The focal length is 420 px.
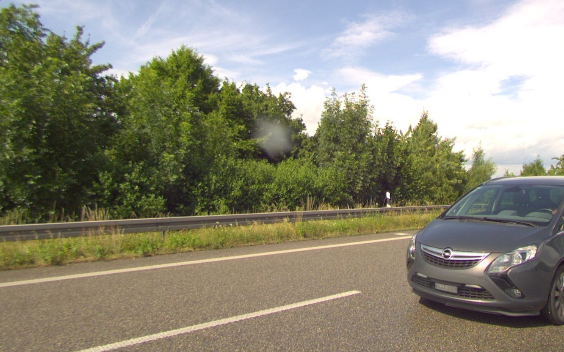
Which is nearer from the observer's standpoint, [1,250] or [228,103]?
[1,250]

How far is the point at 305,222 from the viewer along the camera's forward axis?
12849 mm

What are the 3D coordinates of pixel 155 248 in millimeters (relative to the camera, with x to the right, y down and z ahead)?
(-2890, 1599, 9952)

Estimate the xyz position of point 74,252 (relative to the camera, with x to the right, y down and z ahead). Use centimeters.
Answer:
(-418, 150, 894)

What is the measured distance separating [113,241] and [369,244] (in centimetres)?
599

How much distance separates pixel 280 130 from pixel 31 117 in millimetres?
14973

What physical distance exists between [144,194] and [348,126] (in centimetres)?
927

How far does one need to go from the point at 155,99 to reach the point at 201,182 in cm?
304

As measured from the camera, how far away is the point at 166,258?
8.95 meters

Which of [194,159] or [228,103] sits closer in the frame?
[194,159]

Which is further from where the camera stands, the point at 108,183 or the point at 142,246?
the point at 108,183

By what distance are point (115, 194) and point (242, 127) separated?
7462 mm

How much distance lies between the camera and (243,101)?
2165 cm

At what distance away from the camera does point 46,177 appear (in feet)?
42.1

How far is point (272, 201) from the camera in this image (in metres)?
15.9

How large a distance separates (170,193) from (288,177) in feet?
13.8

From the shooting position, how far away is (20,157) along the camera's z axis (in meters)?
11.3

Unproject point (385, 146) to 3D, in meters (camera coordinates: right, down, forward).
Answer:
(4.66, -1.29, 18.51)

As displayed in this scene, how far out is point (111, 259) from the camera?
356 inches

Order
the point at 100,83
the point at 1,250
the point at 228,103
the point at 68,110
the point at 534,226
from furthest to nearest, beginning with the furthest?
the point at 228,103, the point at 100,83, the point at 68,110, the point at 1,250, the point at 534,226

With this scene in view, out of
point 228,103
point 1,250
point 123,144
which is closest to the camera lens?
point 1,250

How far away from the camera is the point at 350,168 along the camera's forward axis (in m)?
18.2

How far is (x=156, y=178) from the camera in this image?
524 inches
